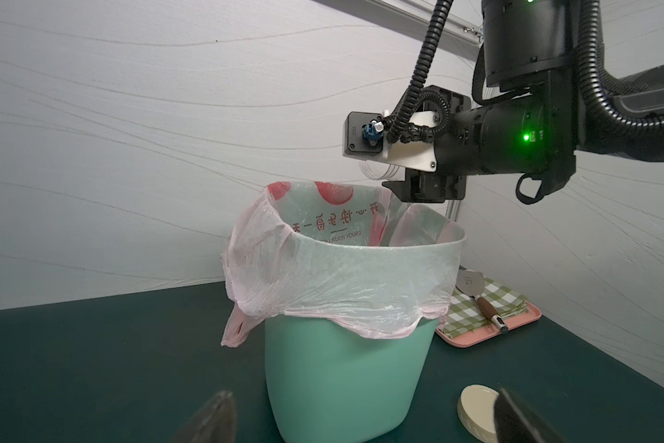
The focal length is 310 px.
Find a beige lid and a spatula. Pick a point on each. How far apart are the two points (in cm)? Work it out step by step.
Beige lid: pixel (478, 397), depth ~ 45.4 cm
Spatula: pixel (472, 284), depth ~ 77.8 cm
Gap in the image plane ~ 15.1 cm
Depth gap = 77.8 - 45.4 = 32.4 cm
Total distance = sqrt(gap in the image plane**2 + depth gap**2) = sqrt(15.1**2 + 32.4**2) = 35.7 cm
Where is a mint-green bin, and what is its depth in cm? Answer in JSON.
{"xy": [343, 380], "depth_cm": 31.2}
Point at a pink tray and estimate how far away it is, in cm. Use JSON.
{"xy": [487, 332], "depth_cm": 62.4}
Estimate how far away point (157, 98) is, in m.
0.48
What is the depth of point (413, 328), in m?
0.28
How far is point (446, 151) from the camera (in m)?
0.27
